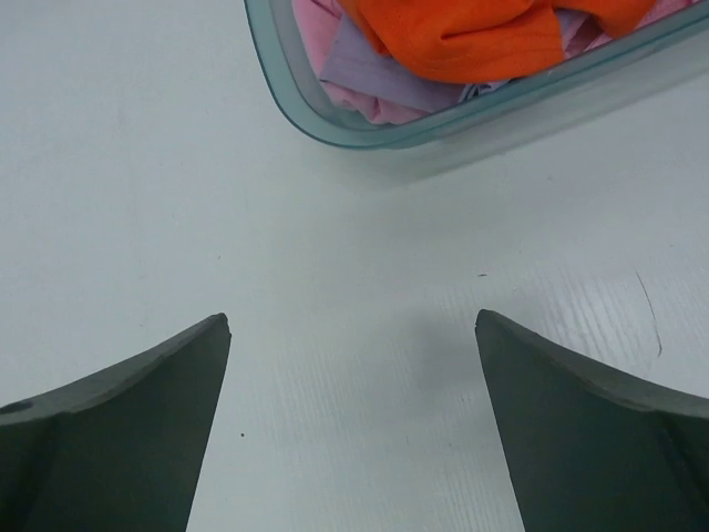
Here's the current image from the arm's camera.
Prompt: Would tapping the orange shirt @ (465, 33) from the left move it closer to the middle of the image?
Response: No

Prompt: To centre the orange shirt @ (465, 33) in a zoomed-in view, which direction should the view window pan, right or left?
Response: Right

